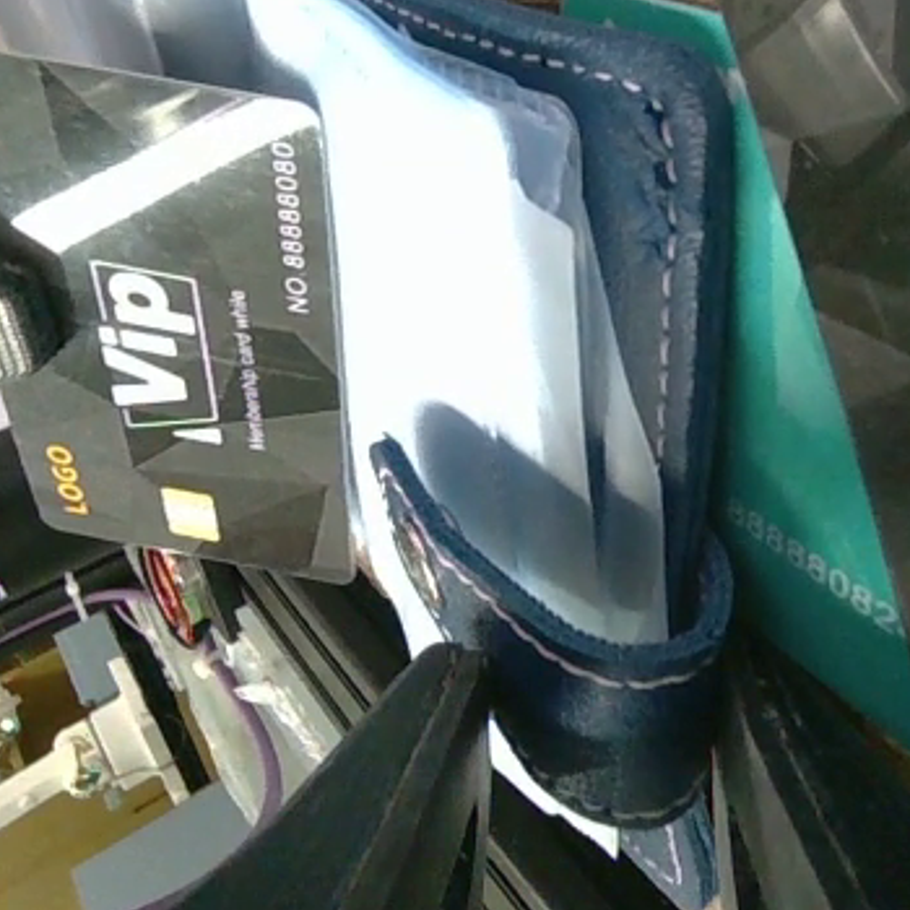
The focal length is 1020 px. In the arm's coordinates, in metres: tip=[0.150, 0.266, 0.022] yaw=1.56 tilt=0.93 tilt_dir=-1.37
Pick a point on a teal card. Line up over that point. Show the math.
Teal card: pixel (789, 500)
Where the gripper would land: (601, 704)
Offset right in the picture: about 0.010 m
Offset up in the picture: about 0.027 m
Picture right, in the arm's axes = (cos(yaw), sin(yaw)) = (cos(1.56), sin(1.56)) = (0.011, 1.000)
Picture up, in the arm's axes = (-sin(yaw), cos(yaw)) = (-1.000, 0.011)
Move = offset right * picture right + offset up * picture up = 0.010 * (0.011, 1.000) + 0.027 * (-1.000, 0.011) = (-0.027, 0.010) m
Goal = tip + move = (0.150, 0.266) + (-0.027, 0.010) = (0.123, 0.276) m
Length of the move = sqrt((-0.027)^2 + 0.010^2) = 0.029 m
Lined up to begin with (within 0.02 m)? 0.029 >= 0.02, so no
